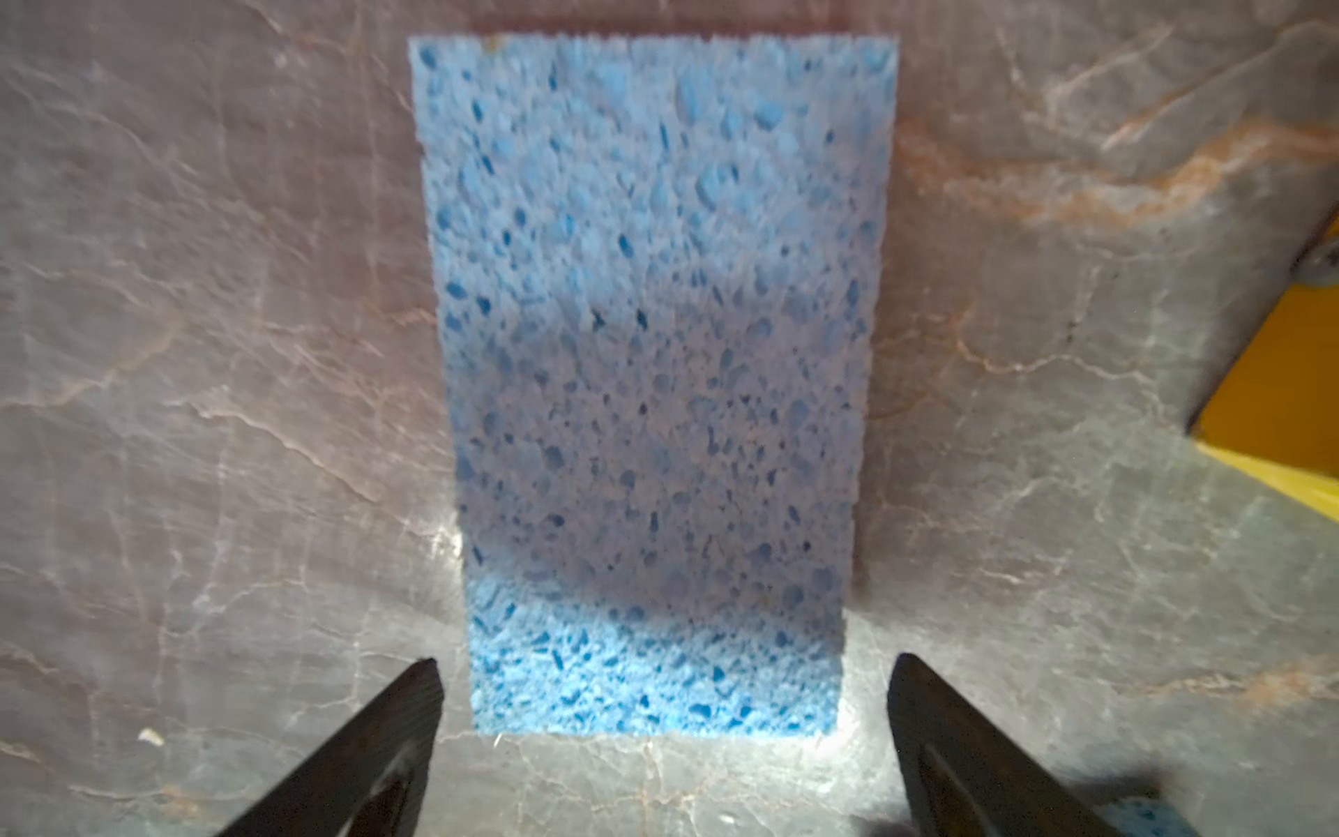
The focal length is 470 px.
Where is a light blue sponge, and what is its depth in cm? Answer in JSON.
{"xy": [657, 181], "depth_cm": 7.7}
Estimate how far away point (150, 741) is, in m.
0.117
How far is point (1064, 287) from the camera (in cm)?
9.2
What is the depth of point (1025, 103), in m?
0.085
